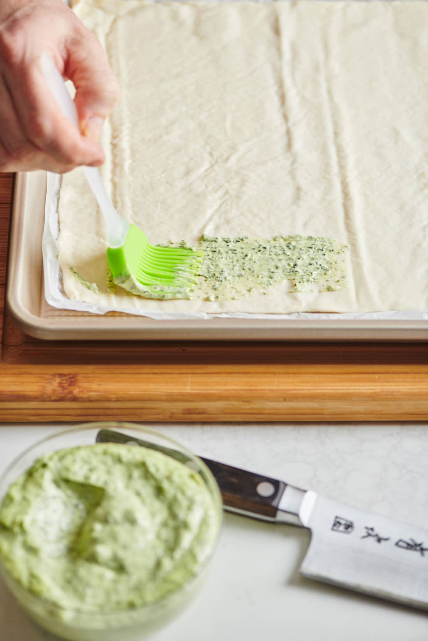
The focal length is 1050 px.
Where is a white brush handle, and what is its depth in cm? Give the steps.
Location: (90, 173)
Edges: (43, 54), (120, 246)
Size in pixels = √((120 − 43)² + (246 − 54)²) = 207 px
True size ≈ 12.0 cm
Distance from the camera = focal length × true size ÷ size in pixels = 1050 × 12.0 ÷ 207 = 60.9 cm
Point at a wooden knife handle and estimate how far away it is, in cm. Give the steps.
Location: (247, 490)
Edges: (201, 457), (277, 507)
Size in pixels = √((277 − 201)² + (507 − 457)²) = 91 px
True size ≈ 4.6 cm
Distance from the camera = focal length × true size ÷ size in pixels = 1050 × 4.6 ÷ 91 = 53.1 cm
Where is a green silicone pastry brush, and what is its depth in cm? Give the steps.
Location: (128, 237)
Edges: (42, 60), (169, 296)
Size in pixels = √((169 − 42)² + (296 − 60)²) = 268 px
True size ≈ 16.4 cm
Distance from the camera = focal length × true size ÷ size in pixels = 1050 × 16.4 ÷ 268 = 64.3 cm
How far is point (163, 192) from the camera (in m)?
0.702
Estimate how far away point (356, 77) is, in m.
0.780
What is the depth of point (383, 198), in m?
0.702
